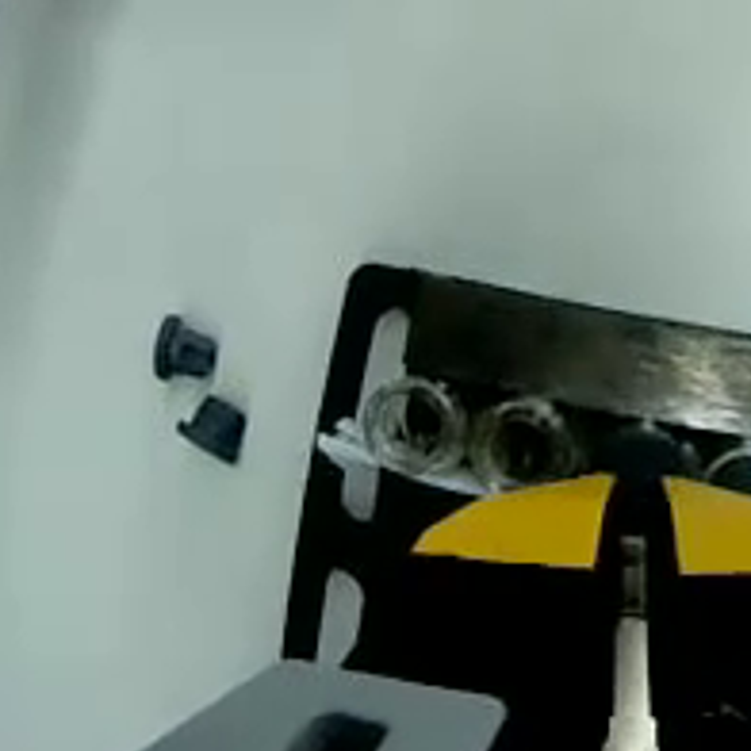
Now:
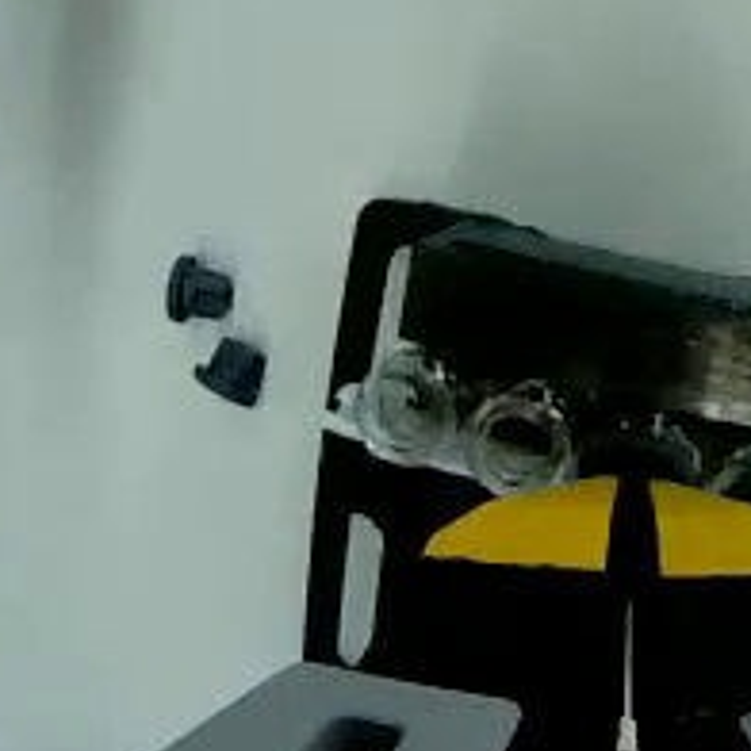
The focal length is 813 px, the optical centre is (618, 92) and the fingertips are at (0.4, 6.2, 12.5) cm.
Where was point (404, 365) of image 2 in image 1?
[407, 383]
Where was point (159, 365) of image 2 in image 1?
[138, 422]
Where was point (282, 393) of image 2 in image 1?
[262, 450]
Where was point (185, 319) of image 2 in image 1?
[170, 377]
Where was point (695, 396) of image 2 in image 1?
[680, 406]
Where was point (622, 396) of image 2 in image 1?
[610, 411]
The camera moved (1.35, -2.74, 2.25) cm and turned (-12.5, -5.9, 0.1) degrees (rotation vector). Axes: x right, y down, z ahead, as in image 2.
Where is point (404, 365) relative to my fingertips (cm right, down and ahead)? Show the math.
Match in image 1: (407, 383)
Lens distortion: large, but it mostly cancels out here
Without the rotation = (407, 383) rotated by (12.5, 5.9, -0.1) degrees = (503, 191)
Disparity in y = 191 − 365 = -174 px
Pixels from centre = 191 − 92 = 99 px
Depth = (focal length × move down − pixels from centre × move ahead) / disparity = (813 × (-2.74) − 99 × 2.25) / (-174) = (-2227.62 − 222.75) / (-174) = -2450.37 / (-174) = 14.1 cm
Right of the camera ≈ -4.0 cm
Down from the camera ≈ 5.1 cm
Offset = (right, down, depth) − fingertips = (-4.0, 5.1, 14.1) − (0.4, 6.2, 12.5) = (-4.4, -1.1, 1.6) cm
Between the fingers? no
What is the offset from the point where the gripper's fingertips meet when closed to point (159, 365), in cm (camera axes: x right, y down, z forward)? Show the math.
Match in image 1: (138, 422)
Lens distortion: too large to triangulate
Estimated depth ≈ 19.8 cm
Right of the camera ≈ -13.2 cm
Down from the camera ≈ 7.9 cm
Offset = (right, down, depth) − fingertips = (-13.2, 7.9, 19.8) − (0.4, 6.2, 12.5) = (-13.6, 1.7, 7.3) cm
Between the fingers? no
